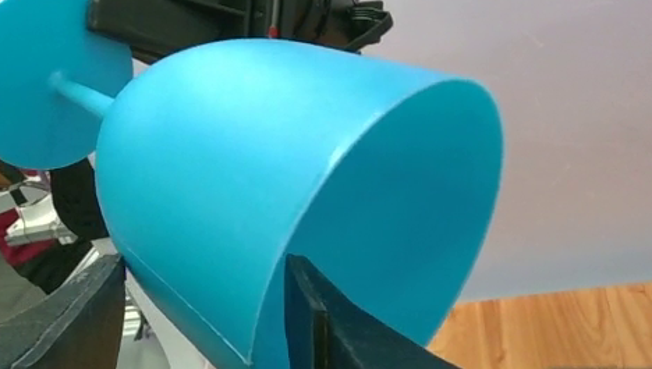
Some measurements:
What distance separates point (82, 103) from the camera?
It's 213mm away.
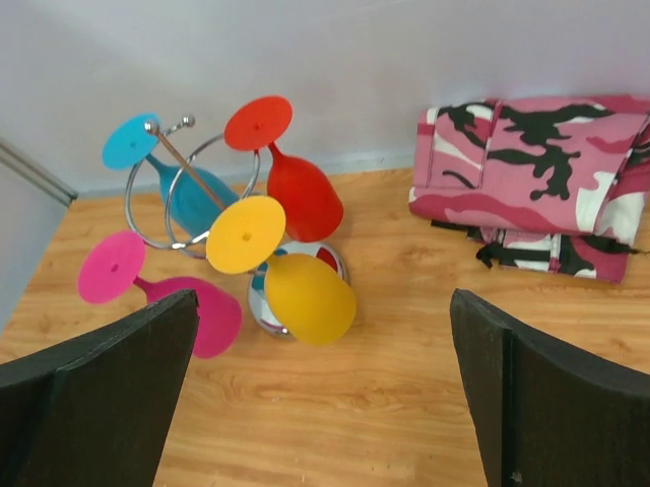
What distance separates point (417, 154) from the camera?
It's 577mm away.
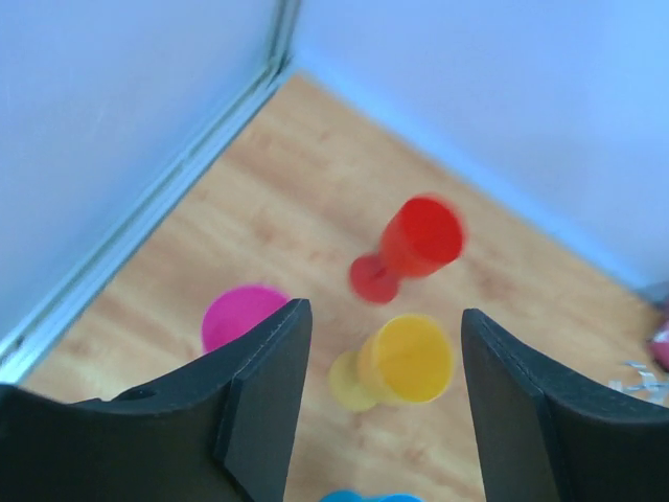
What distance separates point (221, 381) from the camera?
It's 82mm away.
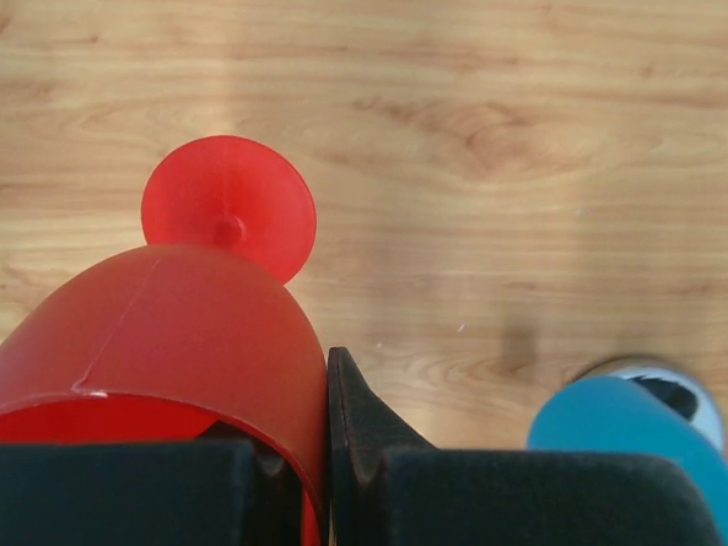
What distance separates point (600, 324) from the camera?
It's 434mm away.
